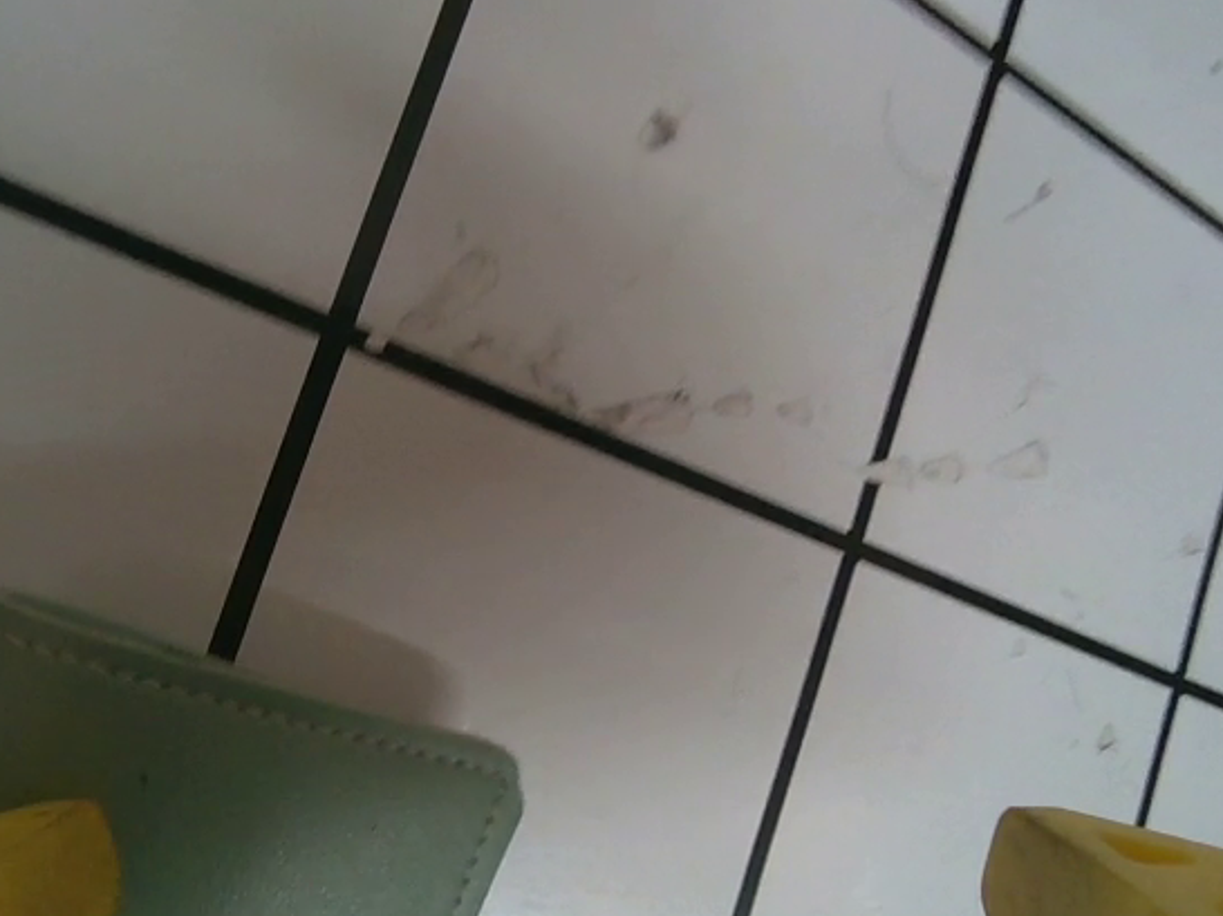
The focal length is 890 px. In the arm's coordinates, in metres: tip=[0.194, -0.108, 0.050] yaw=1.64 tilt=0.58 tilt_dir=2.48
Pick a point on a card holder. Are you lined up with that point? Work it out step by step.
Card holder: pixel (251, 847)
Spot straight below the gripper: (463, 767)
Offset right in the image ≈ -0.028 m
Offset up in the image ≈ -0.006 m
Image right, in the arm's axes = (cos(yaw), sin(yaw)) = (cos(1.64), sin(1.64)) = (-0.069, 0.998)
Image up, in the arm's axes = (-sin(yaw), cos(yaw)) = (-0.998, -0.069)
Move = offset right · image right + offset up · image up = -0.028 · (-0.069, 0.998) + (-0.006) · (-0.998, -0.069) = (0.008, -0.028) m
Goal = tip + move = (0.194, -0.108) + (0.008, -0.028) = (0.202, -0.136) m
Distance to move = √(0.008² + (-0.028)²) = 0.029 m
Lined up (within 0.02 m)? 0.029 ≥ 0.02, so no
